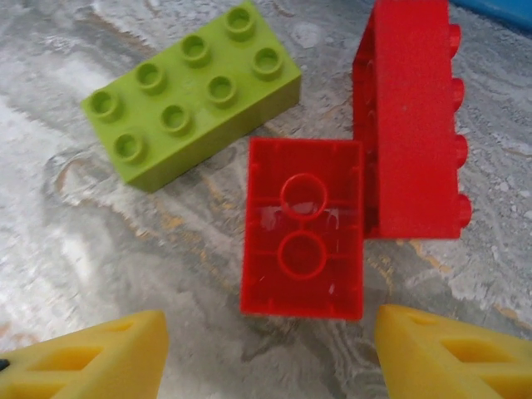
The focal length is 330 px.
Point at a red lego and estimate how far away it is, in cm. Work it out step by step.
Pixel: (302, 272)
Edge pixels: (301, 316), (305, 140)
Size in pixels = √((305 - 301)² + (316 - 140)²) = 176 px
True size ≈ 4.7 cm
Distance = focal length × true size / size in pixels = 330 × 4.7 / 176 = 8.8 cm
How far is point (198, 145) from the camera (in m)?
0.101
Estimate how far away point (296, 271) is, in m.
0.088
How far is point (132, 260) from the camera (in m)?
0.112
